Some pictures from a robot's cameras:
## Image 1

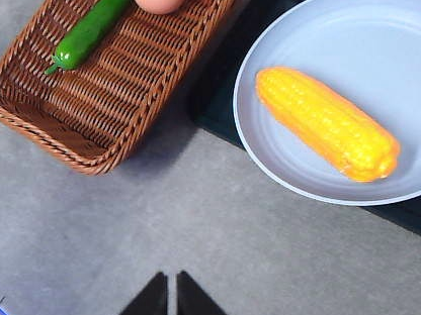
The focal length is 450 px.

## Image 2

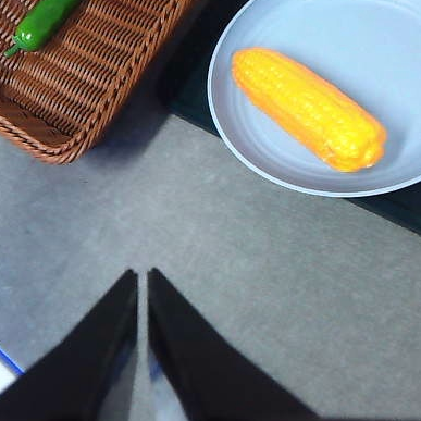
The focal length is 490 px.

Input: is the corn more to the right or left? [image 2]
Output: Right
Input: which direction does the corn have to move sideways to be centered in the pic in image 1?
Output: Left
